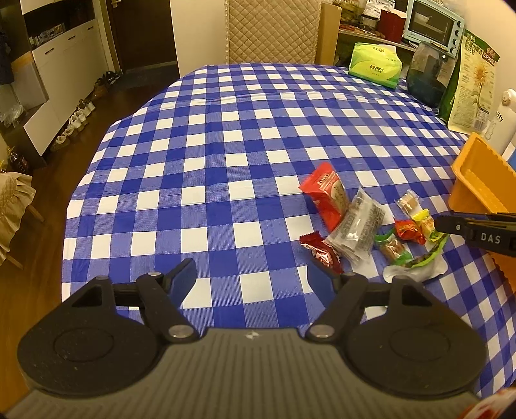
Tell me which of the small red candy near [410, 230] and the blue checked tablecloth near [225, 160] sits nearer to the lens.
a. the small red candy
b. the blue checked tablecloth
a. the small red candy
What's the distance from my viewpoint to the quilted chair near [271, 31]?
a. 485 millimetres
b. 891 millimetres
b. 891 millimetres
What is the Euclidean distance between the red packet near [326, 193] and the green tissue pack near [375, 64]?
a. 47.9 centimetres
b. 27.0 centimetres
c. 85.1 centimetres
a. 47.9 centimetres
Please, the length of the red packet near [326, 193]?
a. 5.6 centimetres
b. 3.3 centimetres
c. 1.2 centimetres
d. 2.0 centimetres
a. 5.6 centimetres
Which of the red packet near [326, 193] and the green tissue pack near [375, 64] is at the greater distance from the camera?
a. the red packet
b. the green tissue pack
b. the green tissue pack
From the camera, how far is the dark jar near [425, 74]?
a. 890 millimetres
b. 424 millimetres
b. 424 millimetres
